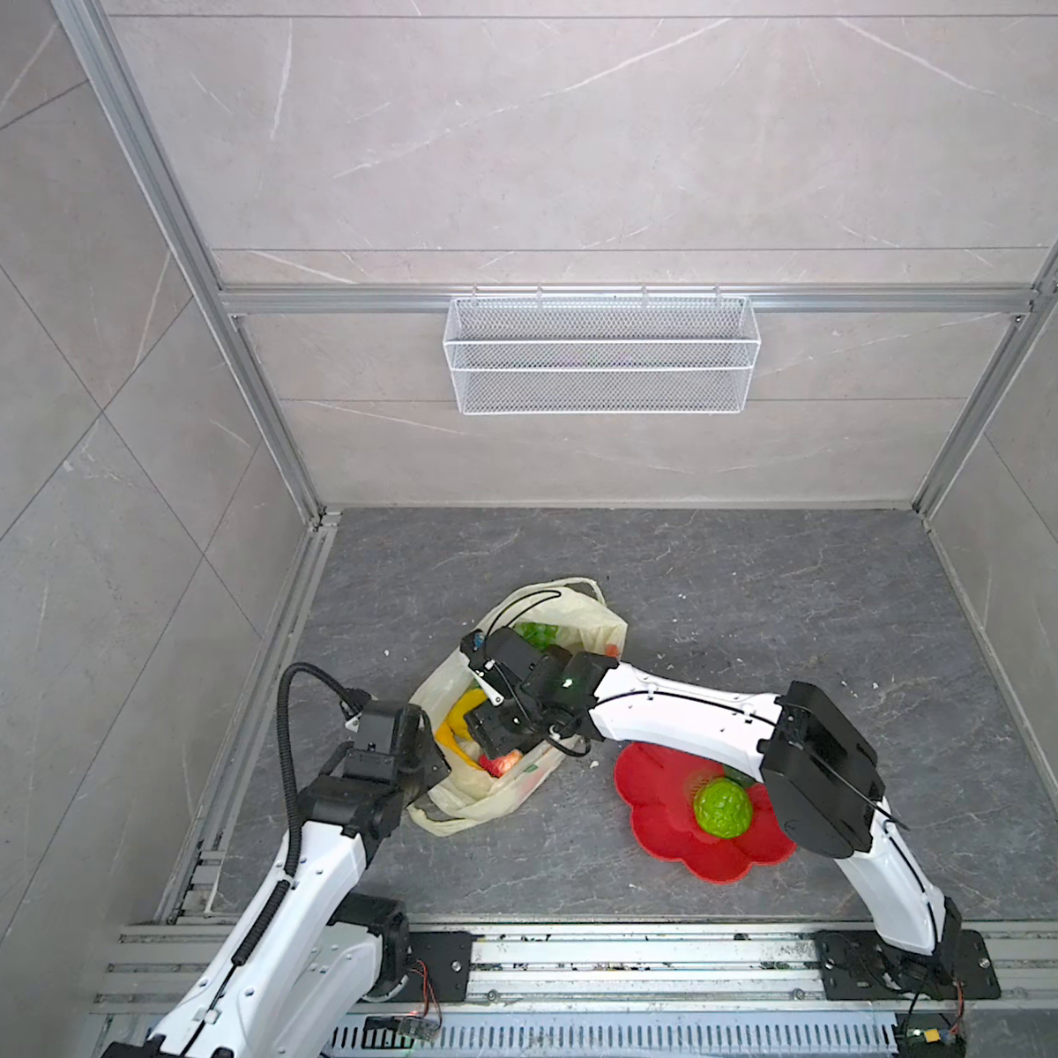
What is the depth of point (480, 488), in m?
1.25
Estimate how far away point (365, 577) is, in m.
1.13
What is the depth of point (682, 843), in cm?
83.7
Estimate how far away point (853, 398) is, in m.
1.09
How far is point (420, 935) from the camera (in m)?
0.77
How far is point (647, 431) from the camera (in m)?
1.14
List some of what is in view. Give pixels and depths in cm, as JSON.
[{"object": "aluminium base rail", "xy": [506, 989], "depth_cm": 74.1}]
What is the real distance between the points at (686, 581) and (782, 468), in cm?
29.9
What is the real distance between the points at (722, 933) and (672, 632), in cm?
43.4
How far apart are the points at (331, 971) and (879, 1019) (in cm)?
59.6
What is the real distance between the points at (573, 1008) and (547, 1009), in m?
0.03
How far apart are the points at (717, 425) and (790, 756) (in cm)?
73.3
